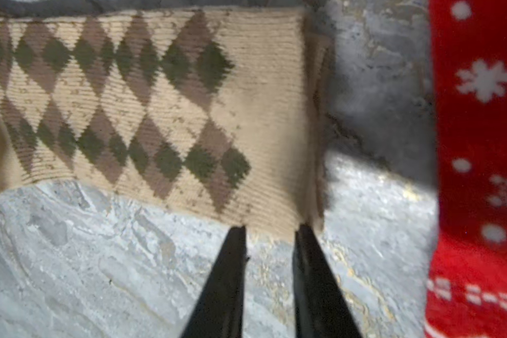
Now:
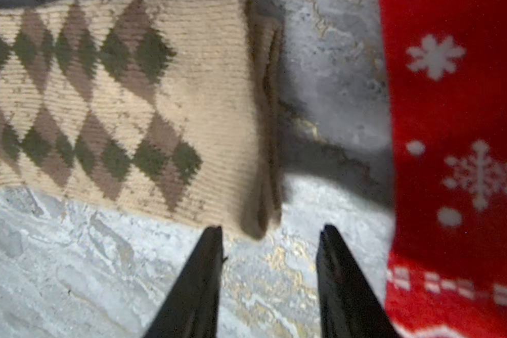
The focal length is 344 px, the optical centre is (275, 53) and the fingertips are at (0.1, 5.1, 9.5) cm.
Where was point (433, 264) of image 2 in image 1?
[474, 276]
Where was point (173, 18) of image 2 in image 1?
[232, 33]
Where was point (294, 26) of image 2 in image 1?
[344, 44]
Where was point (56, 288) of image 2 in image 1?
[97, 277]
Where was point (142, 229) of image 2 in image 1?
[185, 227]
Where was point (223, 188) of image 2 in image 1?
[271, 194]
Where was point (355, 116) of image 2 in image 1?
[401, 131]
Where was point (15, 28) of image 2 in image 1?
[76, 35]
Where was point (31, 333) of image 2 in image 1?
[71, 318]
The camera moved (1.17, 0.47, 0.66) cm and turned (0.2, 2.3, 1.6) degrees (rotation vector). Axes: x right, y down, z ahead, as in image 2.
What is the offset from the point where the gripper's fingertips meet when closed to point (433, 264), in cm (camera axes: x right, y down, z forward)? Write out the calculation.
In image 1: (474, 276)
Lens distortion: small
Without the rotation = (474, 276) rotated by (-0.2, -2.3, -1.6) degrees = (462, 267)
Disparity in x = 462 - 433 = 29 px
Pixels from centre = 462 - 275 = 187 px
Depth = (focal length * move right - pixels from centre * move ahead) / disparity = (344 * 1.17 - 187 * 0.66) / 29 = (402.48 - 123.42) / 29 = 279.06 / 29 = 9.6 cm
Right of the camera ≈ 4.4 cm
Down from the camera ≈ 5.5 cm
Offset = (right, down, depth) - fingertips = (4.4, 5.5, 9.6) - (0.1, 5.1, 9.5) = (4.3, 0.4, 0.1) cm
Between the fingers? maybe
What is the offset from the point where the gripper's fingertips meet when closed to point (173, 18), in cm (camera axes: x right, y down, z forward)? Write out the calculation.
In image 1: (232, 33)
Lens distortion: small
Without the rotation = (232, 33) rotated by (-0.2, -2.3, -1.6) degrees = (217, 35)
Disparity in x = 217 - 173 = 44 px
Pixels from centre = 217 - 275 = -58 px
Depth = (focal length * move right - pixels from centre * move ahead) / disparity = (344 * 1.17 - (-58) * 0.66) / 44 = (402.48 - (-38.28)) / 44 = 440.76 / 44 = 10.0 cm
Right of the camera = (x - centre x) * depth / focal length = (173 - 275) * 10.0 / 344 = -3.0 cm
Down from the camera = (y - centre y) * depth / focal length = (18 - 53) * 10.0 / 344 = -1.0 cm
Offset = (right, down, depth) - fingertips = (-3.0, -1.0, 10.0) - (0.1, 5.1, 9.5) = (-3.1, -6.1, 0.5) cm
Between the fingers? no
